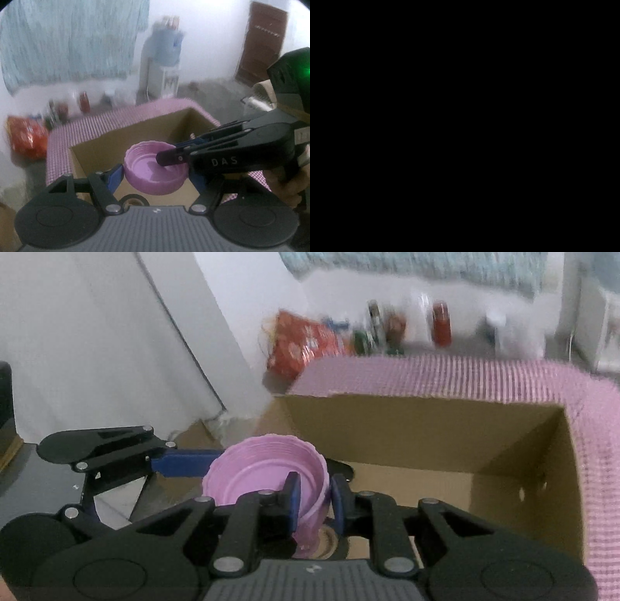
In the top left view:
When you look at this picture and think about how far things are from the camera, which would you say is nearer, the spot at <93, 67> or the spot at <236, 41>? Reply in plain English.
The spot at <93, 67>, I think.
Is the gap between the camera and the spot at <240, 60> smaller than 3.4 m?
yes
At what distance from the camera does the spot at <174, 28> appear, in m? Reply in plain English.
Around 1.16 m.
